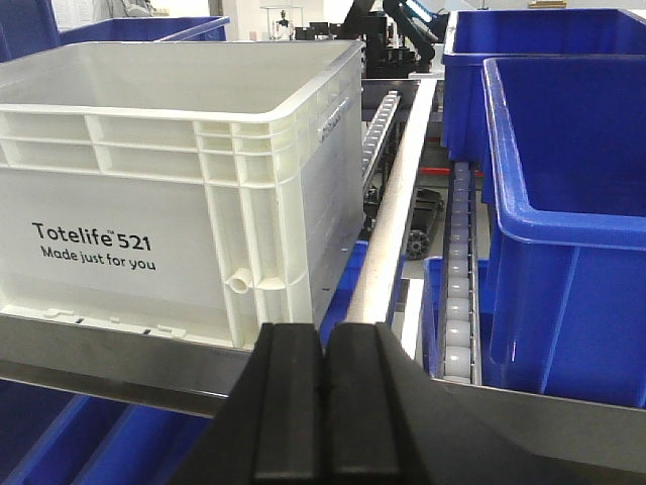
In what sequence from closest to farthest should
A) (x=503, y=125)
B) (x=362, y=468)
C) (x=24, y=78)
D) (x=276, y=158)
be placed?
(x=362, y=468) → (x=276, y=158) → (x=503, y=125) → (x=24, y=78)

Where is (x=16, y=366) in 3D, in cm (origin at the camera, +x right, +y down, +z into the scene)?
(-28.7, 13.1, 47.1)

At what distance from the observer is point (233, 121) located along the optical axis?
0.328 m

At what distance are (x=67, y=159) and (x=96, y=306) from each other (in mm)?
156

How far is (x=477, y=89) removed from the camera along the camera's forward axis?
0.751 m

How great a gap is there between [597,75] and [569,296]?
1.595 ft

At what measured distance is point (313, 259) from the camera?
0.454 m

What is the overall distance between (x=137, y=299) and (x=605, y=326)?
1.236 ft

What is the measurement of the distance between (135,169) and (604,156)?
2.085 ft

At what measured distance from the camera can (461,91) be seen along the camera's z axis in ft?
2.501

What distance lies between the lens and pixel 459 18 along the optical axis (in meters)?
1.169

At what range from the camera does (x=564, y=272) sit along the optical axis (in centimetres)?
30.3

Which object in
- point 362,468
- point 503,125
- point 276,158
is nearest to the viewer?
point 362,468

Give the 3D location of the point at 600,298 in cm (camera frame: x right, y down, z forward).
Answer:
(17.3, 4.5, 31.1)

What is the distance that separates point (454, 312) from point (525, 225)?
0.634ft

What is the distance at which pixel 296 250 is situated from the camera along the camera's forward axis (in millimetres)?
390

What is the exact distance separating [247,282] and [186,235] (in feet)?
0.208

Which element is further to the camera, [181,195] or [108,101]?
[108,101]

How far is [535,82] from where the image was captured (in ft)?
2.288

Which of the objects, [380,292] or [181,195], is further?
[380,292]

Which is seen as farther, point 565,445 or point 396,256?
point 396,256

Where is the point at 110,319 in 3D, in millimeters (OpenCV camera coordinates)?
(-202, 89, 479)

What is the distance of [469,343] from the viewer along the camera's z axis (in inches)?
17.02
